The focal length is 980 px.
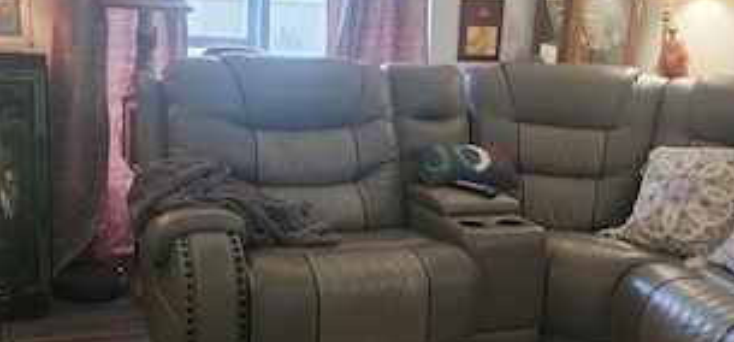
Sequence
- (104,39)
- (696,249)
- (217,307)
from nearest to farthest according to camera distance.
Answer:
(217,307), (696,249), (104,39)

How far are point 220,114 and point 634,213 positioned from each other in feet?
4.95

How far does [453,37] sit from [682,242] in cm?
160

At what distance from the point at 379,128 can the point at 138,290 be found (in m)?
1.17

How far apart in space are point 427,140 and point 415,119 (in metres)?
0.10

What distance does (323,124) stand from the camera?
3541mm

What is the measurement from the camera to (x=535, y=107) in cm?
383

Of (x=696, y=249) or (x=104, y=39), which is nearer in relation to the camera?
(x=696, y=249)

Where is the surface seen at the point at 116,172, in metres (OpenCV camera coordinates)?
(-1.01, 0.01, 4.05)

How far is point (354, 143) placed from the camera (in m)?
3.56

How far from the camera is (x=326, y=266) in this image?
2.91 meters

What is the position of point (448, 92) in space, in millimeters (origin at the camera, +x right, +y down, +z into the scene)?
(316, -299, 3765)

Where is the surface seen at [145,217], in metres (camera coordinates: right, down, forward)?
(-0.68, 0.15, 3.04)

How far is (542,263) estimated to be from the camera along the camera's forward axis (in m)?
3.21

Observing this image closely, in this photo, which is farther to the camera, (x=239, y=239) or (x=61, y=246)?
(x=61, y=246)

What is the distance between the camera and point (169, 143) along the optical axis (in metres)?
3.32

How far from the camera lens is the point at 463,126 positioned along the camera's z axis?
3.77 m

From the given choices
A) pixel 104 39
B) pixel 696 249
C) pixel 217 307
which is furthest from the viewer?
pixel 104 39

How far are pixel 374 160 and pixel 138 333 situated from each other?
1058mm

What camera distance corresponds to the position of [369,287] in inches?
115

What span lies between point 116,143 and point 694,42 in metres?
2.43

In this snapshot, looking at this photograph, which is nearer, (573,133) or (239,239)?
(239,239)

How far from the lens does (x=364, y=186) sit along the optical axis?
3541mm
